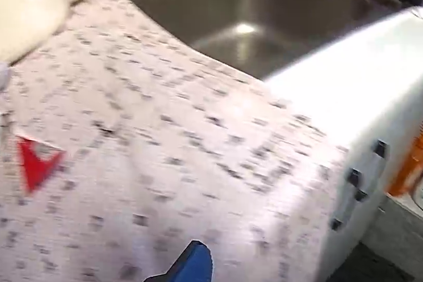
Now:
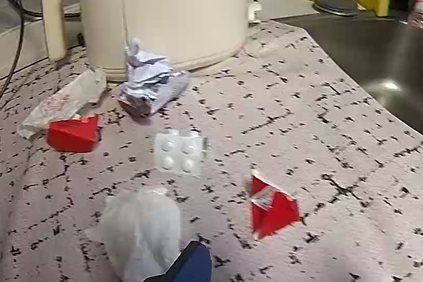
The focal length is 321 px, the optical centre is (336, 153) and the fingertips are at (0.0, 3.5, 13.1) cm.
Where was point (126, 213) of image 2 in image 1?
out of view
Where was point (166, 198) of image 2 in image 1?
out of view
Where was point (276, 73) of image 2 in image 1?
[83, 39]
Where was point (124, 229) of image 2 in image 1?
out of view
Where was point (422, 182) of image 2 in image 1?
[189, 106]
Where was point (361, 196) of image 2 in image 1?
[123, 134]
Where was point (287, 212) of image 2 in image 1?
[54, 165]
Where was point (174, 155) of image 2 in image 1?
out of view
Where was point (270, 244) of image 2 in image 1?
[39, 198]
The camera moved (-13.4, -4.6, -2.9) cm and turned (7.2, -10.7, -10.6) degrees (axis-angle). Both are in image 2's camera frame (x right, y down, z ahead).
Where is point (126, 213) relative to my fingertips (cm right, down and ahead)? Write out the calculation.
Match in image 1: out of view, so can't triangulate
Estimated depth ≈ 17.4 cm
Right of the camera ≈ -13.7 cm
Down from the camera ≈ 3.9 cm
Offset = (right, down, depth) − fingertips = (-13.7, 3.9, 17.4) − (0.0, 3.5, 13.1) = (-13.7, 0.4, 4.3) cm
Between the fingers? no
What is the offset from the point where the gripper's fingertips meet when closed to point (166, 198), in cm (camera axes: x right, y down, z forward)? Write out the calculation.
Match in image 1: out of view, so can't triangulate
Estimated depth ≈ 19.2 cm
Right of the camera ≈ -11.4 cm
Down from the camera ≈ 3.0 cm
Offset = (right, down, depth) − fingertips = (-11.4, 3.0, 19.2) − (0.0, 3.5, 13.1) = (-11.4, -0.5, 6.1) cm
Between the fingers? no
